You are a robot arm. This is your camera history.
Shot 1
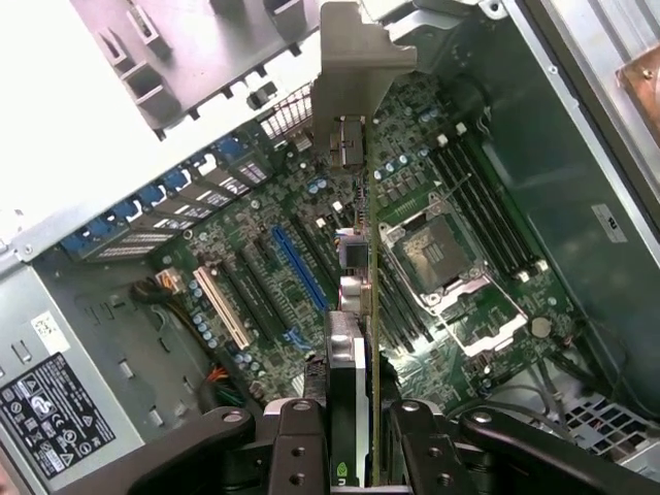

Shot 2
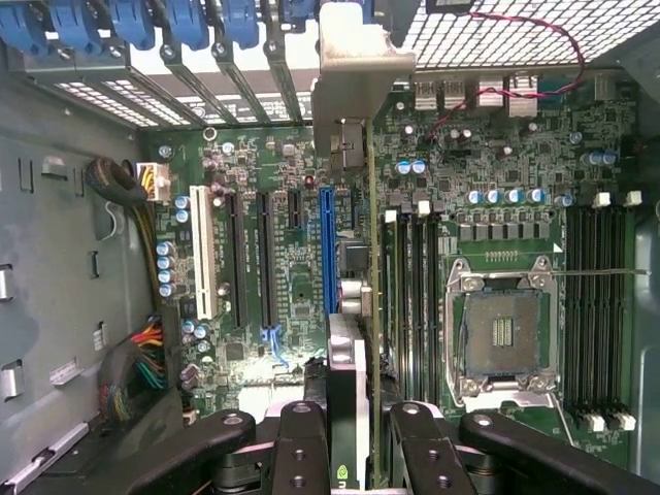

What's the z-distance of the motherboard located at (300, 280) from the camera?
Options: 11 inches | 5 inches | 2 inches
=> 11 inches
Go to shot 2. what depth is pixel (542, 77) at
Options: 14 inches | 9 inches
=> 9 inches
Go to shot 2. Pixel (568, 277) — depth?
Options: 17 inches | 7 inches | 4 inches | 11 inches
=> 11 inches
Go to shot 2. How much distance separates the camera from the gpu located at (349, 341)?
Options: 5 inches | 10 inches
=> 5 inches
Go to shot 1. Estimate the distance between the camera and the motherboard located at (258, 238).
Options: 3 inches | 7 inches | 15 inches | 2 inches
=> 15 inches
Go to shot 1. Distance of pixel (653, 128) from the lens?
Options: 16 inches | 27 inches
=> 16 inches
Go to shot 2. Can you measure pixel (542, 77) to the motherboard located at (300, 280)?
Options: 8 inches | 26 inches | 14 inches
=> 8 inches
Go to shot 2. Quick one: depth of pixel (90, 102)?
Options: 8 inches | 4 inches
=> 8 inches
